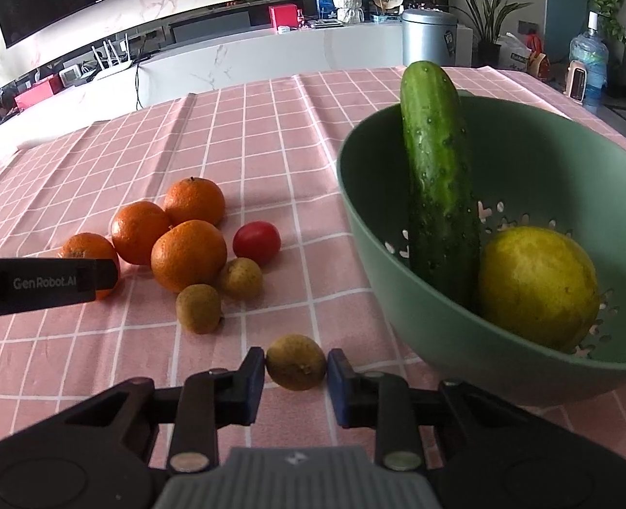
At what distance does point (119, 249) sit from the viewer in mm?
217

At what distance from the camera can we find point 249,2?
1.523 meters

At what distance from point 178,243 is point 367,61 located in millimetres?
1685

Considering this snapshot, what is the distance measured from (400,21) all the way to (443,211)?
1.797 metres

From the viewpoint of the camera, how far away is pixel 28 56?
1.319 metres

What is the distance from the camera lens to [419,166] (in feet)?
0.567

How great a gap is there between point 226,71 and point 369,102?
1344mm

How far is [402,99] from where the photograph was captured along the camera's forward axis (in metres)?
0.189

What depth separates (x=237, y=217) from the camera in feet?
0.875

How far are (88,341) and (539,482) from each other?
0.236 m

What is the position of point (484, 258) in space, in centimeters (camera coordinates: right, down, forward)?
(8.2, 0.1, 16.2)

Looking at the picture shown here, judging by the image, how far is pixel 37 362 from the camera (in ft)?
0.598

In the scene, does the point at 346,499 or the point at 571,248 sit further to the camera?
the point at 571,248

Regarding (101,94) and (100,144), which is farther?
(101,94)

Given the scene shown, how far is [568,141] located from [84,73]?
2103mm

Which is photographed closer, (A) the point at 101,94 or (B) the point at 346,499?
(B) the point at 346,499

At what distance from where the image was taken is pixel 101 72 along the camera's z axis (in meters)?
1.443

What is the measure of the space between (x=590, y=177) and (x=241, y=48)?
1610 mm

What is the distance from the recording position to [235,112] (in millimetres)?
433

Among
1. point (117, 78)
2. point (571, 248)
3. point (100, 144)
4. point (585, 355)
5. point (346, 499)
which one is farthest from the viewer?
point (117, 78)

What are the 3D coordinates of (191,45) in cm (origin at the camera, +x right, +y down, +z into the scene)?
(-57.4, -102.5, 148.8)

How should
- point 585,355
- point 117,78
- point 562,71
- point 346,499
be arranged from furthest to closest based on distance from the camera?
point 562,71, point 117,78, point 585,355, point 346,499

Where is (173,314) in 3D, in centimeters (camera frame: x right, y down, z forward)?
(-8.3, 3.6, 20.5)
